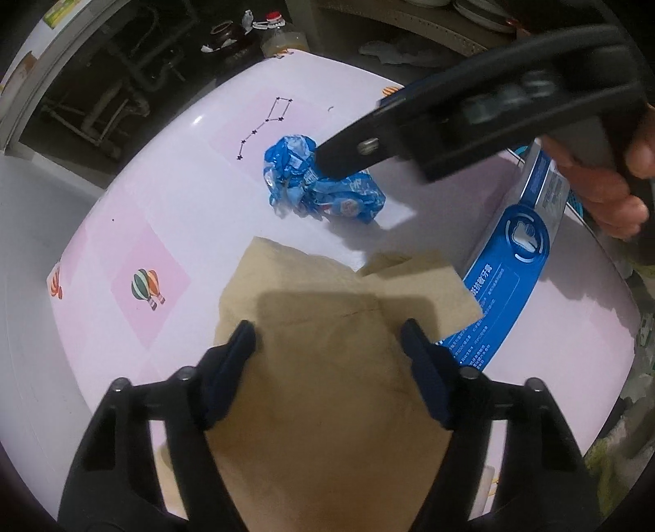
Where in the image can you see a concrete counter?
[24, 77]

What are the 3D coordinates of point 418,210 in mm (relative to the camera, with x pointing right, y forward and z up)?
(65, 172, 35)

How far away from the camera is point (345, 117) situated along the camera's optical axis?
0.645 ft

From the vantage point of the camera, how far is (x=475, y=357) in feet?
0.38

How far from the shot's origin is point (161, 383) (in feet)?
0.20

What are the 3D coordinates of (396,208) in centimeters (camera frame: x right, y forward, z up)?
(4.9, 17.5, 3.7)

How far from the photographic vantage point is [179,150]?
0.22m

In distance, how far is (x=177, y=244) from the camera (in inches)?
7.74

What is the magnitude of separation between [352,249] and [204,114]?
231 mm

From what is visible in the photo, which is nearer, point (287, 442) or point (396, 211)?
point (287, 442)

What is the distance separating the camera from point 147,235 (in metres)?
0.20

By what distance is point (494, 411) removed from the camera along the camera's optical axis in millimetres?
53

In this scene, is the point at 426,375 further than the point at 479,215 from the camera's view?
No

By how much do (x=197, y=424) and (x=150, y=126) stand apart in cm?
143.0

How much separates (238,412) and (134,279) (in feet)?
0.67

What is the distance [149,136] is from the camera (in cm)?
90.9

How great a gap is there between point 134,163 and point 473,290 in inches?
14.77

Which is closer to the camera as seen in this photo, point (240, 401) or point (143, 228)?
point (240, 401)
